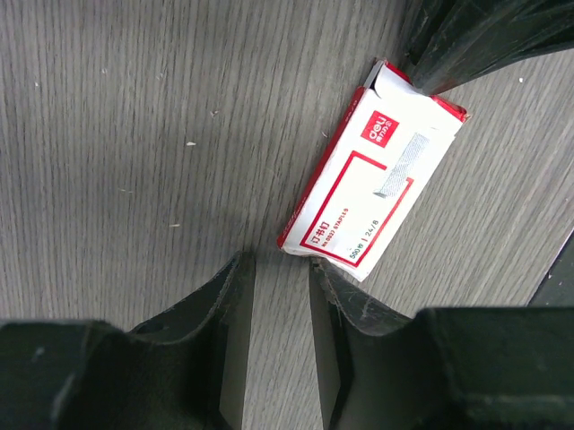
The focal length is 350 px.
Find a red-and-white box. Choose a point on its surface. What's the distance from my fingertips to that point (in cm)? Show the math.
Where the fingertips would meet: pixel (279, 260), depth ≈ 14.9 cm
Red-and-white box: pixel (395, 133), depth ≈ 12.3 cm
Ahead = object depth − fingertip depth = 12.3 − 14.9 = -2.6 cm
Right of the fingertips ≈ 4.1 cm
Down from the fingertips ≈ -4.7 cm
Straight-line distance = √(ahead² + right² + down²) = √((-2.6)² + 4.1² + (-4.7)²) = 6.8 cm
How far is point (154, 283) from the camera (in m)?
0.153
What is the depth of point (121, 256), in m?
0.147
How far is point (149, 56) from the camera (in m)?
0.117
